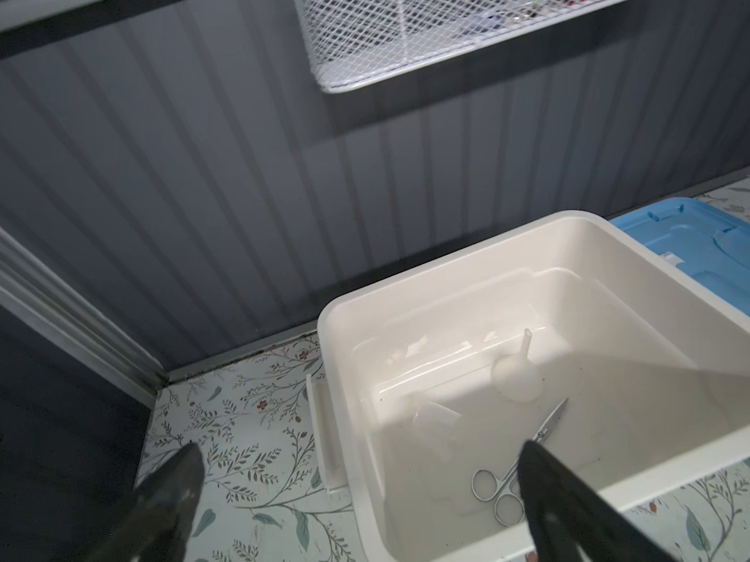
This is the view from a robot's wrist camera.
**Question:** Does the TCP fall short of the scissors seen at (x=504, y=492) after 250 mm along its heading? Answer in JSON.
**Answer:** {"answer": false}

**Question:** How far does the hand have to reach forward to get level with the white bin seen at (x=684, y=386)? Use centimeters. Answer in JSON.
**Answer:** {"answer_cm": 15.2}

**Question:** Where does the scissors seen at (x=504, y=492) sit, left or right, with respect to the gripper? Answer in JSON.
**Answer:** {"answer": "right"}

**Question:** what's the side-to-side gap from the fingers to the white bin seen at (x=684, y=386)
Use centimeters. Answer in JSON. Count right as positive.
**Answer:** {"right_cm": 29.9}

